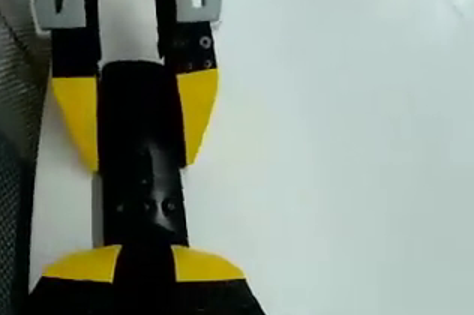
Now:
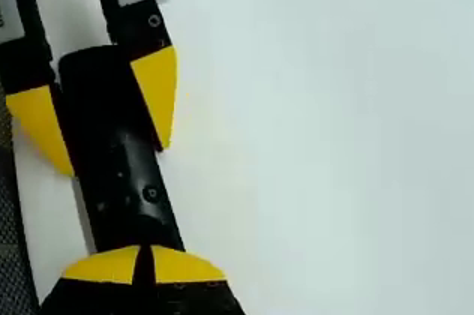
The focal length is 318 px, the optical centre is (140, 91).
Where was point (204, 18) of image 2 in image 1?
[243, 55]
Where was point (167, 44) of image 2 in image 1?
[212, 66]
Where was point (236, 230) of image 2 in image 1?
[243, 255]
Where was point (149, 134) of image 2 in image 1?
[177, 148]
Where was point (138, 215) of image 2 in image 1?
[153, 224]
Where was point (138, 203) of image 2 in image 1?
[155, 212]
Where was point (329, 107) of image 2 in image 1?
[345, 156]
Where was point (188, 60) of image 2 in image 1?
[222, 90]
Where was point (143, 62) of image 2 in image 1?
[188, 77]
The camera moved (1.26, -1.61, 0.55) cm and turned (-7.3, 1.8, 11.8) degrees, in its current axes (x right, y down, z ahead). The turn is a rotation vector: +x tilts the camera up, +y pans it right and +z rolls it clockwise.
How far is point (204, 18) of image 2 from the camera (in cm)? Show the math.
Match in image 1: (243, 55)
Lens distortion: small
Corrected for the turn = (243, 55) rotated by (7.3, -1.8, -11.8) degrees = (221, -6)
Shift in y = -6 - 18 = -24 px
Pixels from centre = -6 - 91 = -97 px
Depth = (focal length * move down - pixels from centre * move ahead) / shift = (318 * (-1.61) - (-97) * 0.55) / (-24) = (-511.98 - (-53.35)) / (-24) = -458.63 / (-24) = 19.1 cm
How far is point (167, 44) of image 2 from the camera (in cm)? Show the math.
Match in image 1: (212, 66)
Lens distortion: small
Corrected for the turn = (212, 66) rotated by (7.3, -1.8, -11.8) degrees = (192, 12)
Shift in y = 12 - 44 = -32 px
Pixels from centre = 12 - 91 = -79 px
Depth = (focal length * move down - pixels from centre * move ahead) / shift = (318 * (-1.61) - (-79) * 0.55) / (-32) = (-511.98 - (-43.45)) / (-32) = -468.53 / (-32) = 14.6 cm
